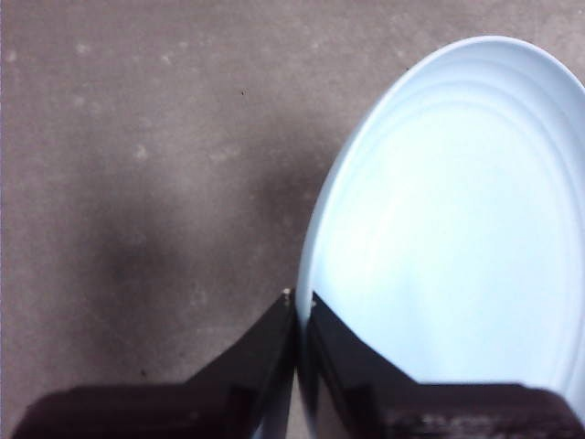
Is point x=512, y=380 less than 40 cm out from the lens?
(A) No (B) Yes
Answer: B
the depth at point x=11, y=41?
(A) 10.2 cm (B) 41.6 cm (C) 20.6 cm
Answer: B
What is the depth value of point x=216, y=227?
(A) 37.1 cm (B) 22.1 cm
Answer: A
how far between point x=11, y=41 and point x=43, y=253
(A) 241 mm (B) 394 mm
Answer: A
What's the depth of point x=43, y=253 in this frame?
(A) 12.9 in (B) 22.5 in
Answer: A
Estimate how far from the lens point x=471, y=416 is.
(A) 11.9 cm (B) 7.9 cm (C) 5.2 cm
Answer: C
